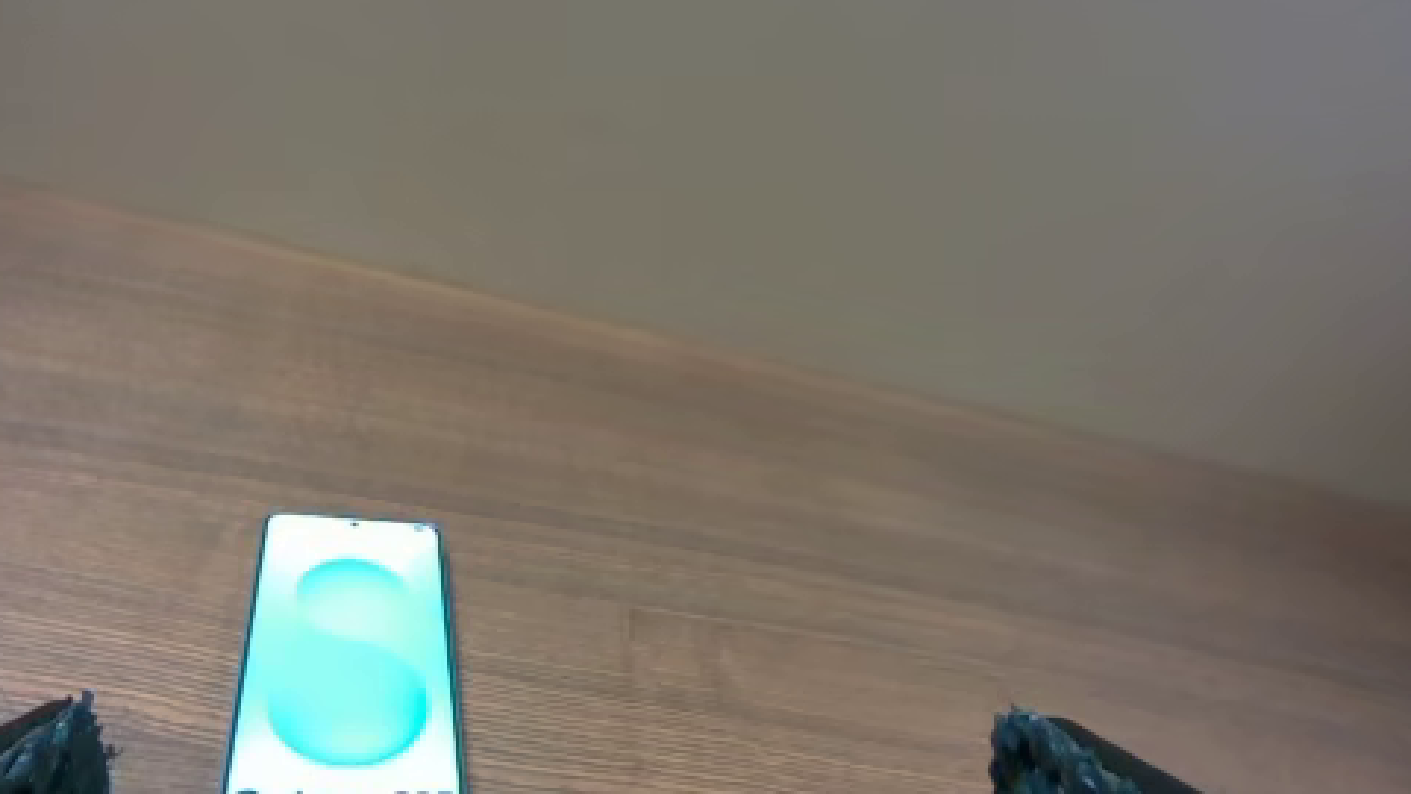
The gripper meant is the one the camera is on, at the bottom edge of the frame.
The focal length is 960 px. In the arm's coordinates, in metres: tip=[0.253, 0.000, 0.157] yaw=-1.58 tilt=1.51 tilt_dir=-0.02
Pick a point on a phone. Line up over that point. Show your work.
Phone: pixel (342, 780)
Spot straight below the gripper: below the image
Gap right in the image ≈ -0.026 m
Gap up in the image ≈ 0.122 m
Image right, in the arm's axes = (cos(yaw), sin(yaw)) = (cos(-1.58), sin(-1.58)) = (-0.009, -1.000)
Image up, in the arm's axes = (-sin(yaw), cos(yaw)) = (1.000, -0.009)
Move = gap right × image right + gap up × image up = -0.026 × (-0.009, -1.000) + 0.122 × (1.000, -0.009) = (0.122, 0.025) m
Target = tip + move = (0.253, 0.000) + (0.122, 0.025) = (0.375, 0.025) m
Distance to move = √(0.122² + 0.025²) = 0.125 m
Lined up before the move (within 0.02 m)? 0.125 ≥ 0.02, so no
